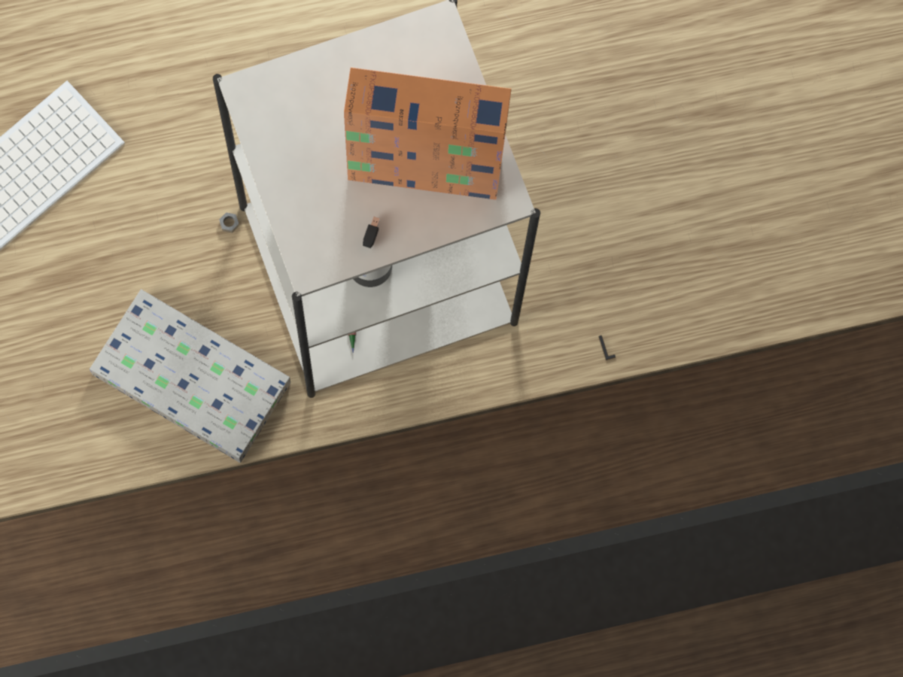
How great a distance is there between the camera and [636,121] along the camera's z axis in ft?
12.979

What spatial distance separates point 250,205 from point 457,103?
926mm

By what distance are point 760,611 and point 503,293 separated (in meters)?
0.856

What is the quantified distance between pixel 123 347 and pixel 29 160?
1.067ft

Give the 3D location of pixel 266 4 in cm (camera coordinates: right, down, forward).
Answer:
(-27.8, -50.4, 398.4)

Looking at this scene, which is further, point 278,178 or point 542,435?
point 542,435

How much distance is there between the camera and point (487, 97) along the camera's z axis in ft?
9.953

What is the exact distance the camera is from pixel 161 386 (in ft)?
12.500

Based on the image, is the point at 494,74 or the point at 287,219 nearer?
the point at 287,219

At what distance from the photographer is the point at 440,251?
3.588m

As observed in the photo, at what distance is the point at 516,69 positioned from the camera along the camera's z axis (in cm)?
397.0

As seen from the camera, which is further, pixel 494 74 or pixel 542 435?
pixel 542 435

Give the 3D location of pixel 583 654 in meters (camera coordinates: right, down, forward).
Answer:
(0.219, 0.523, 4.380)

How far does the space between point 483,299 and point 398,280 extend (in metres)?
0.324

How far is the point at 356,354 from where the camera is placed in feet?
12.653

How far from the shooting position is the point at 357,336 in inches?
152.07

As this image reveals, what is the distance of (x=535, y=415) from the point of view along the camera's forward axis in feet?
14.656

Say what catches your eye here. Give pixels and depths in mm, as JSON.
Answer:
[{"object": "plug", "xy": [371, 233], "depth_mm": 3273}]
